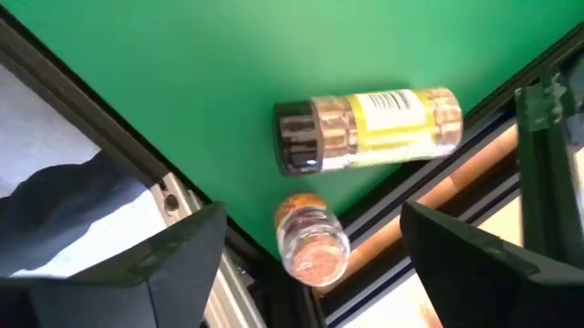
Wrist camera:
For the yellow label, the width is 49 millimetres.
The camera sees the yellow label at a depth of 175 millimetres.
